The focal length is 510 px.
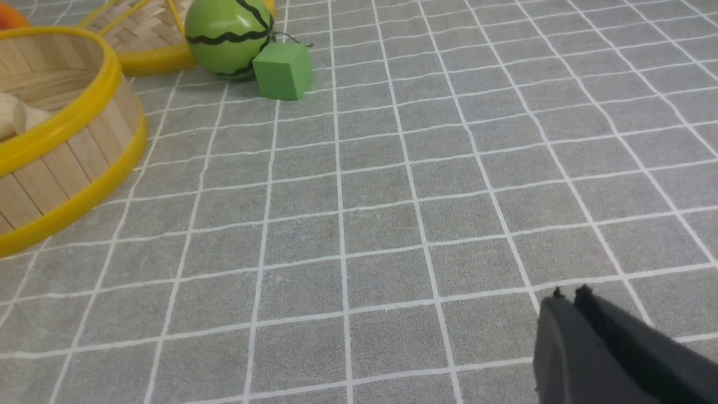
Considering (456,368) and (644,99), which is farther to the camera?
(644,99)

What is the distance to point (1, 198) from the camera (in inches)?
12.12

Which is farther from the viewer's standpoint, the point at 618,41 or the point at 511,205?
the point at 618,41

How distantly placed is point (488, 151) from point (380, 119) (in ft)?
0.296

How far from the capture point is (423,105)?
401mm

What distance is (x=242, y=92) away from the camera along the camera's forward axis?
447 millimetres

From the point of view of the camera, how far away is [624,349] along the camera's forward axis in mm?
89

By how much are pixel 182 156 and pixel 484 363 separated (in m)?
0.269

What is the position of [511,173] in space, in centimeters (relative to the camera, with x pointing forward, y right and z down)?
(33.2, 9.2, -2.5)

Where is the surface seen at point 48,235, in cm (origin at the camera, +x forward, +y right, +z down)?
(33.8, -21.2, 1.6)

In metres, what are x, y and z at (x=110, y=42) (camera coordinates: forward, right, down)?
(0.506, -0.256, -0.167)

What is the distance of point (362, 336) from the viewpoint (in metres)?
0.255

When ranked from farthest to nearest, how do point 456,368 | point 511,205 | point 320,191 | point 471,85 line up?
point 471,85
point 320,191
point 511,205
point 456,368

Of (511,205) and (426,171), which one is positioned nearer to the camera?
(511,205)

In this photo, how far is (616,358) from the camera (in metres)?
0.088

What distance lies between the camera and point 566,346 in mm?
90

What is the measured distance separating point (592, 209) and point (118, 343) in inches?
10.81

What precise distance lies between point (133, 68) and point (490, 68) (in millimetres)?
331

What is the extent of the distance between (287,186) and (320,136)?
60 millimetres

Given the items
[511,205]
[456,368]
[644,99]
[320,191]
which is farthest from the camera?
[644,99]

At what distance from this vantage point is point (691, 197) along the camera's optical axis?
299 mm

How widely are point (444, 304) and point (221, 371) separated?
4.56 inches

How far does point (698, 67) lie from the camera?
0.397 metres
